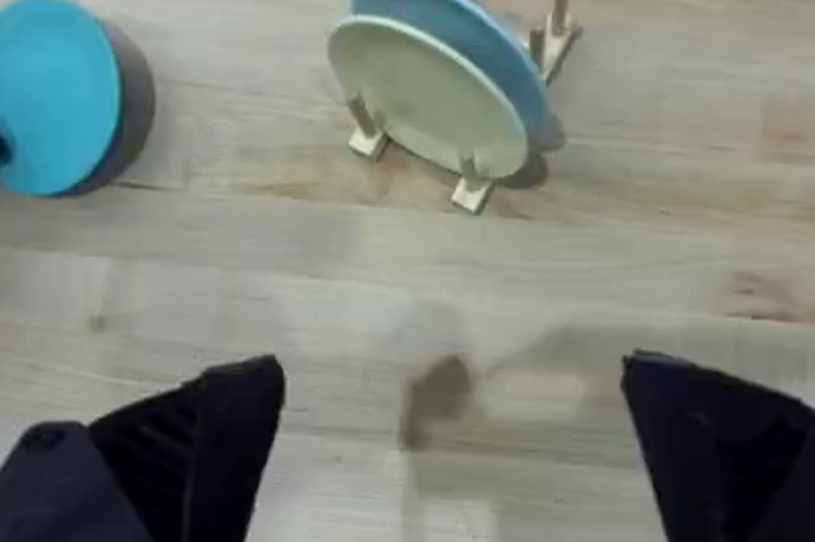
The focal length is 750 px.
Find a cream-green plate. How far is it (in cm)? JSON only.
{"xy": [428, 93], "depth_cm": 36.7}
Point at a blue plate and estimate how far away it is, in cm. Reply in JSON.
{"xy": [40, 70], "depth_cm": 43.7}
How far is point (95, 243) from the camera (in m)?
0.449
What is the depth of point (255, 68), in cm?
45.3
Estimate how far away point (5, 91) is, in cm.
44.4
